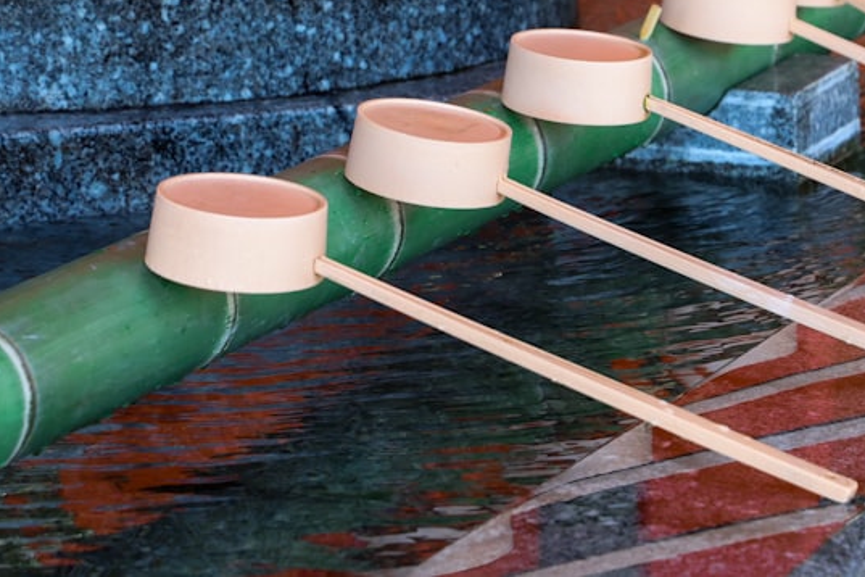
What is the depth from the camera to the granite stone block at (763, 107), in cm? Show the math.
Edge pixels: (642, 169), (843, 57)
Physical size across the line of sight ~ 32.9 cm
Size in pixels = sqrt((843 - 642)**2 + (169 - 57)**2) = 230 px
Focal length ~ 2160 px
Depth = focal length * physical size / size in pixels = 2160 * 32.9 / 230 = 309.0 cm
